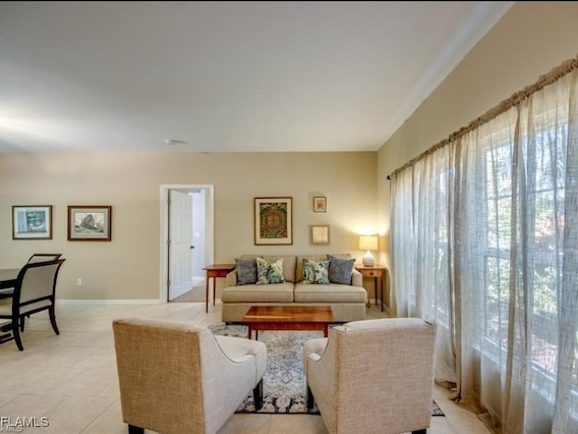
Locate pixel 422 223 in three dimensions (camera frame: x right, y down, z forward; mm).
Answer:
(1341, 66, 2636)

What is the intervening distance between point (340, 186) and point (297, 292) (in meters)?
1.99

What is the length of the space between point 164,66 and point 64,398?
2.66m

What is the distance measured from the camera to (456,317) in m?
1.98

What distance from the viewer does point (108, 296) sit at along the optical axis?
4.81 meters

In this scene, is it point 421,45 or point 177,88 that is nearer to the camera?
point 421,45

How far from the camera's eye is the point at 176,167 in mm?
4838

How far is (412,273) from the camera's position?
118 inches

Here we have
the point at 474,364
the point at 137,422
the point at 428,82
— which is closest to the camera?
the point at 137,422

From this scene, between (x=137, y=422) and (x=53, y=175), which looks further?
(x=53, y=175)

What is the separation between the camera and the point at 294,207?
4.69 meters

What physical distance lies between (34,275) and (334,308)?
3.48 meters

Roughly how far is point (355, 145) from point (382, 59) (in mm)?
2304

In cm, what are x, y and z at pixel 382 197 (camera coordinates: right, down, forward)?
(152, -32, 431)

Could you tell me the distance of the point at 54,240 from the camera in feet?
16.1

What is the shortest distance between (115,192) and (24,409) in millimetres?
3507

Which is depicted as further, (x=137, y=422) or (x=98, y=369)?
(x=98, y=369)

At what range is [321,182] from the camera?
184 inches

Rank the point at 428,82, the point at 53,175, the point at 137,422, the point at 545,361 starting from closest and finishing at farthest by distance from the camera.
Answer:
the point at 545,361 → the point at 137,422 → the point at 428,82 → the point at 53,175

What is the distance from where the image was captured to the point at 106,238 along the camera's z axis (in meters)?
4.83

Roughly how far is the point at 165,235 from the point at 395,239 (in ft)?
12.5

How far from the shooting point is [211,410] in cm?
144

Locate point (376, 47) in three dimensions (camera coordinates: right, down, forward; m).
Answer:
(0.61, -1.19, 1.87)
